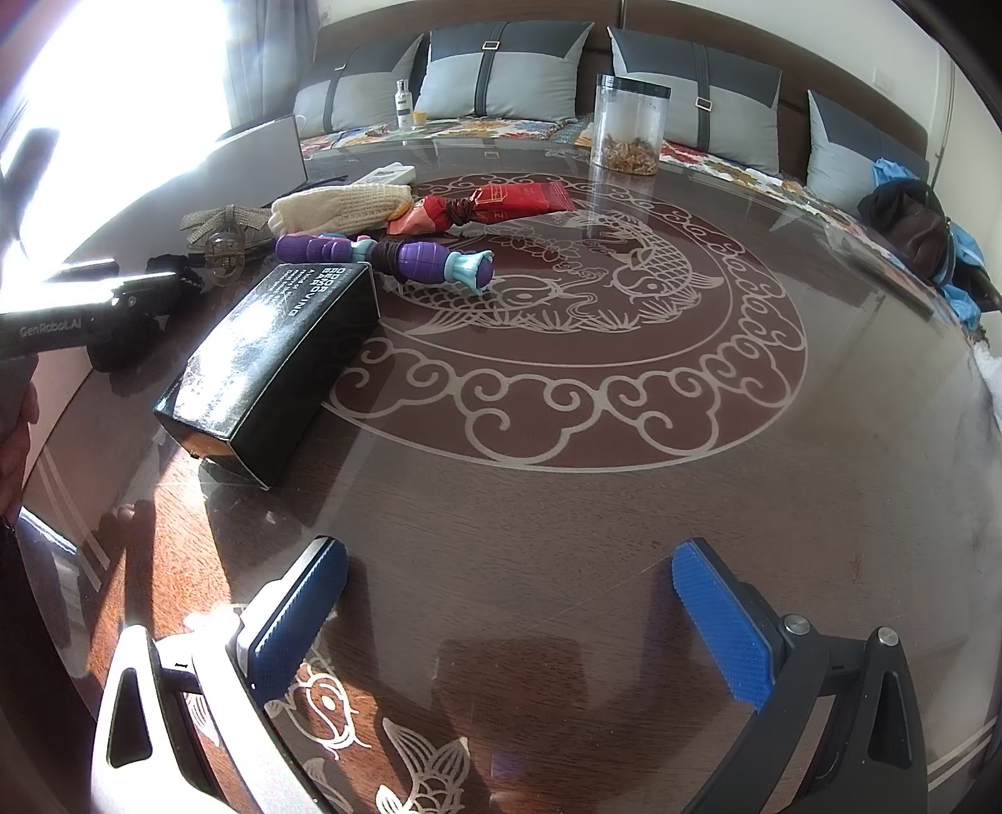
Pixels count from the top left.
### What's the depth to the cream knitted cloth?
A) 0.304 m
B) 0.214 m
B)

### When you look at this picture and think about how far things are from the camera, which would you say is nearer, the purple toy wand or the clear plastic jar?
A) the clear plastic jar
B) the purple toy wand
B)

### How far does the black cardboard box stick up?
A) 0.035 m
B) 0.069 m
A)

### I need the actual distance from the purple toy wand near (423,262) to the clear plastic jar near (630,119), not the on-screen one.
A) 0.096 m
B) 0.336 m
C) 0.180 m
B)

